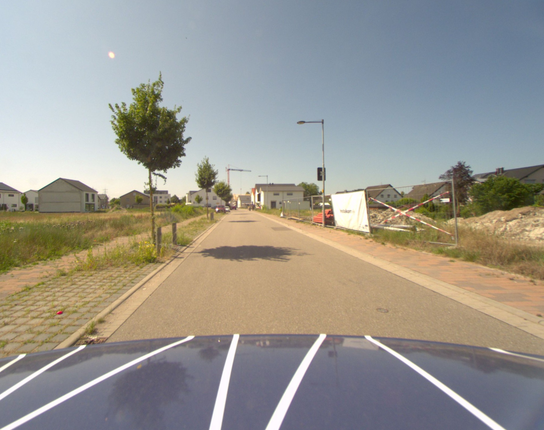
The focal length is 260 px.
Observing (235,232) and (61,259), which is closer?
(61,259)

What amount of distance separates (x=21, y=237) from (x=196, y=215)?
26.8 metres

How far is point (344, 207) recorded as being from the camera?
1305 centimetres

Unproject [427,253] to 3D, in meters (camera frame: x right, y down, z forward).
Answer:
(4.37, 1.09, 8.13)

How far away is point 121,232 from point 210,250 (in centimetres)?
596

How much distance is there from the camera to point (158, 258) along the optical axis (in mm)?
7177

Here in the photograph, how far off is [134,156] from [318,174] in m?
10.9

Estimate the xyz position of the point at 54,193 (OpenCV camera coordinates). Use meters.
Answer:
(-59.50, -5.91, 61.96)

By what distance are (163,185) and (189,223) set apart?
45.5 ft

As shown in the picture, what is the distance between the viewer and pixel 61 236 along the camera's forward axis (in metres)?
7.90

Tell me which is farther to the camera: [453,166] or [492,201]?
[453,166]

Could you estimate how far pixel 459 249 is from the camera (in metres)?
7.46

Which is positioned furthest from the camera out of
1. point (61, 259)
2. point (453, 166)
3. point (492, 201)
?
point (453, 166)

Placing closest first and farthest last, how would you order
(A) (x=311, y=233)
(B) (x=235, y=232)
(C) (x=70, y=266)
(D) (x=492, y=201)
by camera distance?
(C) (x=70, y=266) → (A) (x=311, y=233) → (B) (x=235, y=232) → (D) (x=492, y=201)

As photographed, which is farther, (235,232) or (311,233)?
(235,232)

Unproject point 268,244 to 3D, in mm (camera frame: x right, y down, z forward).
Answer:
(-220, 1201, 10509)

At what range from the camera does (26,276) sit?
520cm

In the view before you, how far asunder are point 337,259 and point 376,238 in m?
3.34

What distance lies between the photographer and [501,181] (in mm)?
36975

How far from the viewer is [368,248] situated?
931cm

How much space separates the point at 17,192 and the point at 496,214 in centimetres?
10768

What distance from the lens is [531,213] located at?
27.1m

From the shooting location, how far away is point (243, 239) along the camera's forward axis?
41.0ft
